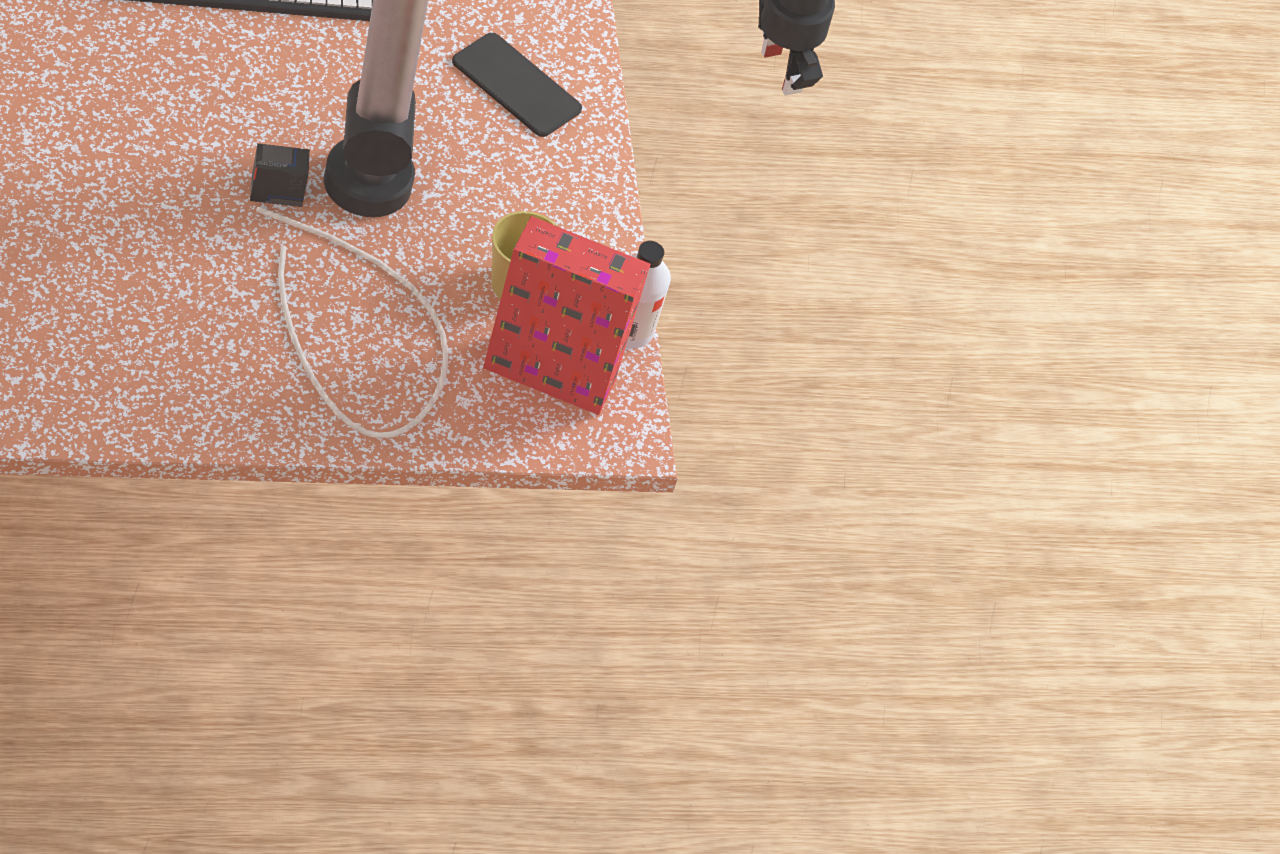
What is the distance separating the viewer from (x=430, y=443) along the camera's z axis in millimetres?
4549

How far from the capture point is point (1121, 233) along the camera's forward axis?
227.55 inches

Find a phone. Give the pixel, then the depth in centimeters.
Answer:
(517,84), 489.6 centimeters

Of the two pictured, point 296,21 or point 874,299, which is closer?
point 296,21

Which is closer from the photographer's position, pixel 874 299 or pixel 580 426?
pixel 580 426

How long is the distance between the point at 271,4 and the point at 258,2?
0.016 meters

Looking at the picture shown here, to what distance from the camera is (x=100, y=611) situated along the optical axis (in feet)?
16.583

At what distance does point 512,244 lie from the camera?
15.420ft

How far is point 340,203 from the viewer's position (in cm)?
472.5

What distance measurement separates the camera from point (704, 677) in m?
5.169

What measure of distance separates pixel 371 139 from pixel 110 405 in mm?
440

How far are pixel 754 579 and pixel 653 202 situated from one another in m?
0.646

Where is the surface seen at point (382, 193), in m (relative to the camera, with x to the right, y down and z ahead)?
(-0.302, -0.274, 4.714)

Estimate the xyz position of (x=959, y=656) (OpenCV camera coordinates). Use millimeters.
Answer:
(418, 301, 5266)

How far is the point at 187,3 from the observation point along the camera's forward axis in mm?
4877

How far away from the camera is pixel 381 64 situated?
14.950 ft

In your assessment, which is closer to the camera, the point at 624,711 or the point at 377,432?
the point at 377,432

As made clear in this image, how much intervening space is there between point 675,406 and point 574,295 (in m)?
0.964
